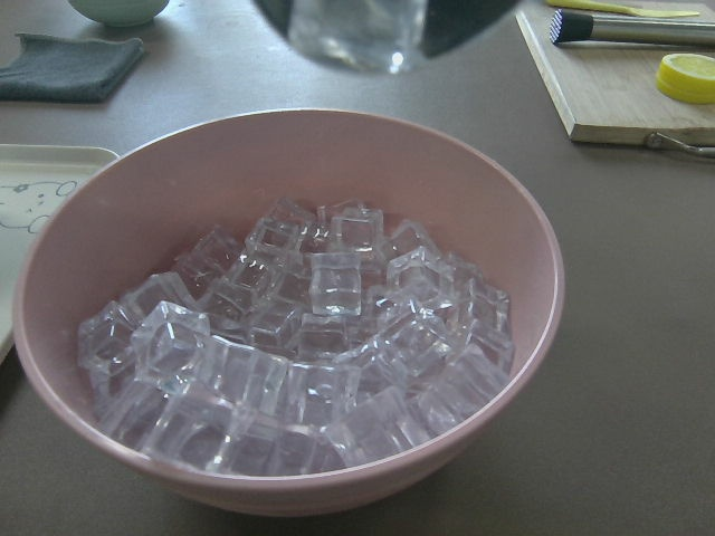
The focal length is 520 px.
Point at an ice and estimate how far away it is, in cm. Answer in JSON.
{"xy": [336, 289], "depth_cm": 24.5}
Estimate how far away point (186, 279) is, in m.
0.25
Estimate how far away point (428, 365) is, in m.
0.20
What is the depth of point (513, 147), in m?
0.43
